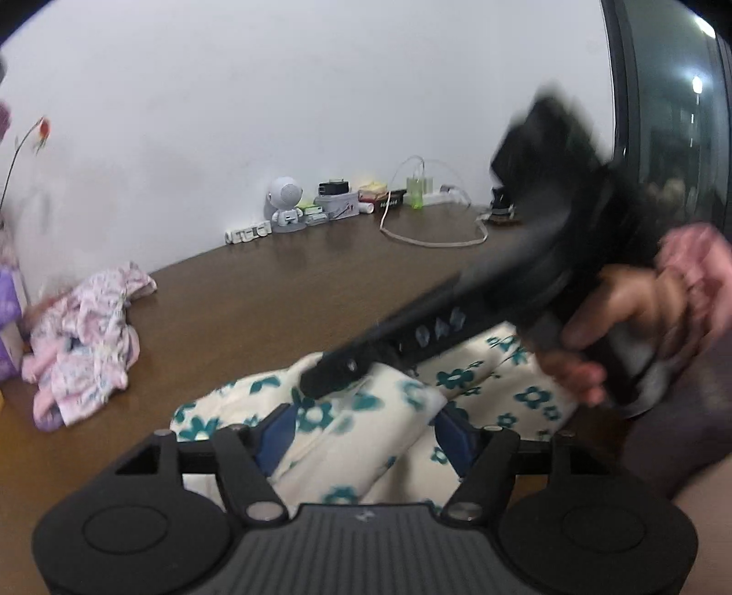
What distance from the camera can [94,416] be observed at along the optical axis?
9.38 inches

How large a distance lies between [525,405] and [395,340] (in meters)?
0.133

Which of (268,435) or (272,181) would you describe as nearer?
(268,435)

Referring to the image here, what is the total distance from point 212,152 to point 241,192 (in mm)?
125

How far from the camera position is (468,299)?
130 millimetres

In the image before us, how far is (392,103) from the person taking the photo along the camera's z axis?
2.965 ft

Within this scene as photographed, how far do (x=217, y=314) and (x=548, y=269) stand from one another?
389mm

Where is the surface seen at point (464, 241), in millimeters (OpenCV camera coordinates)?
(187, -172, 617)

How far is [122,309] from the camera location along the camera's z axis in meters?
0.324

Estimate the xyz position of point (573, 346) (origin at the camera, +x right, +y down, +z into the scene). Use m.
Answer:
(0.109, 0.007, 0.155)

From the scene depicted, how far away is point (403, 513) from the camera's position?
0.197 ft

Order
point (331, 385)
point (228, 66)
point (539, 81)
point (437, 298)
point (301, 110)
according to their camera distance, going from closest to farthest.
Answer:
point (437, 298) → point (331, 385) → point (228, 66) → point (301, 110) → point (539, 81)

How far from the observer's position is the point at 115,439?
218mm

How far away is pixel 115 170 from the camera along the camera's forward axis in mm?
487

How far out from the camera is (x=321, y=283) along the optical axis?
46.7 centimetres

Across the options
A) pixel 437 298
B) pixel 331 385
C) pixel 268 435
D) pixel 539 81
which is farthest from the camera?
pixel 539 81

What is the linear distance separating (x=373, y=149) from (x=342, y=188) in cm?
21.1

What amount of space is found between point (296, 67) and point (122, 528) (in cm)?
94.7

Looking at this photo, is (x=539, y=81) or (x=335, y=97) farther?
(x=539, y=81)

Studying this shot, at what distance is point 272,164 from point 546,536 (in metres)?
0.862

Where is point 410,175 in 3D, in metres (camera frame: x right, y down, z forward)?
(0.150, -0.532, 1.068)

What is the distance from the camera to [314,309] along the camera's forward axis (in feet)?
1.309

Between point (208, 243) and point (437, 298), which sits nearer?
point (437, 298)
